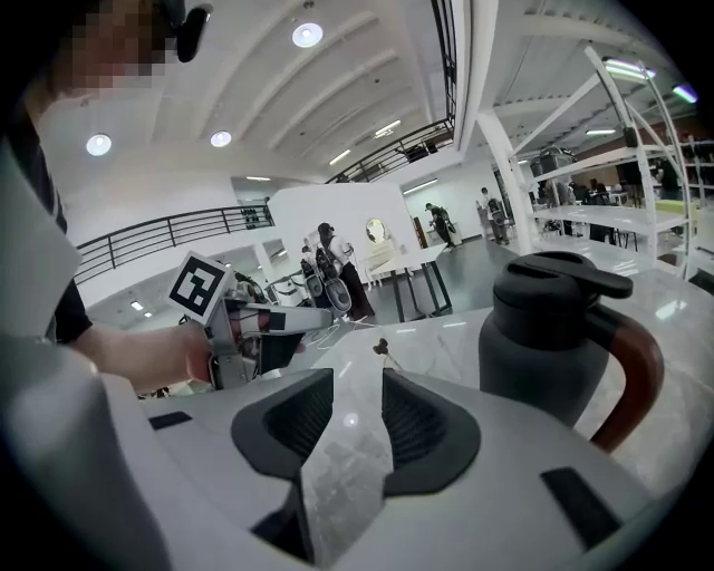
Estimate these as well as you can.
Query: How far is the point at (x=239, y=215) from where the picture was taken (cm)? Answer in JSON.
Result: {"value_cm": 417.8}
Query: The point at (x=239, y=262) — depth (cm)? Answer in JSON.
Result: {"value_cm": 529.9}
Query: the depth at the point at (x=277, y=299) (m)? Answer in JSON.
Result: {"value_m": 3.978}
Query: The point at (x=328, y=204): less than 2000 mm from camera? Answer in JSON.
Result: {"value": false}
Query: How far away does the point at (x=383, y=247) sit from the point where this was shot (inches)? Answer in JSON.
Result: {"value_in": 140.2}
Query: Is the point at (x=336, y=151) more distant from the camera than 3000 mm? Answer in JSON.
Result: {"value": true}
